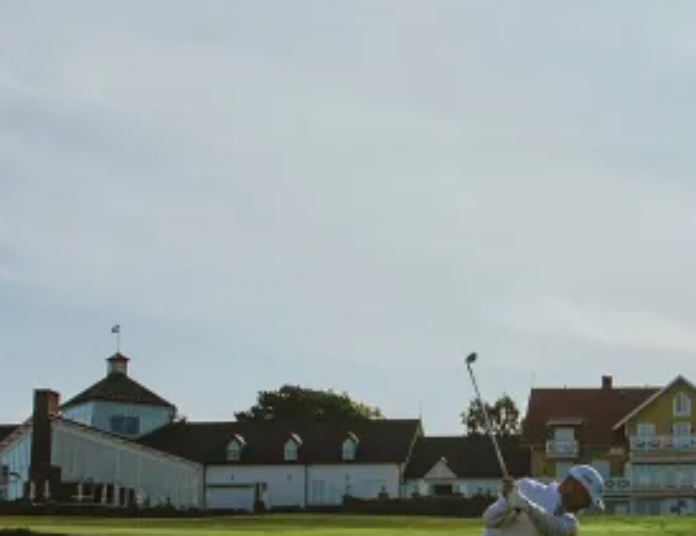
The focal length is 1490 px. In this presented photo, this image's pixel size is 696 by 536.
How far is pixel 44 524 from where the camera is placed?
62.1 meters

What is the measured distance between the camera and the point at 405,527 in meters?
67.2

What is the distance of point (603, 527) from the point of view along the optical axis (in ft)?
214

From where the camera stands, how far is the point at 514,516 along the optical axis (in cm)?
1111

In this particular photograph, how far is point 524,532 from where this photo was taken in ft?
36.7
